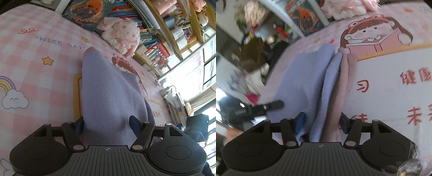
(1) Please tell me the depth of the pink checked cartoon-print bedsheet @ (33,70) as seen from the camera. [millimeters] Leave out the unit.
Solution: 139
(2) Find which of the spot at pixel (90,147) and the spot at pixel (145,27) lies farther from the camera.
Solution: spot at pixel (145,27)
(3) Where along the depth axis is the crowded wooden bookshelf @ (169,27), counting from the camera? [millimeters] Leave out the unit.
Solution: 449
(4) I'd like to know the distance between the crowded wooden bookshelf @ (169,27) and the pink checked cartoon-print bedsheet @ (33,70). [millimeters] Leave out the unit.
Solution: 711
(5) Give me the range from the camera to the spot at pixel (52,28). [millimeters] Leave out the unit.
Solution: 229
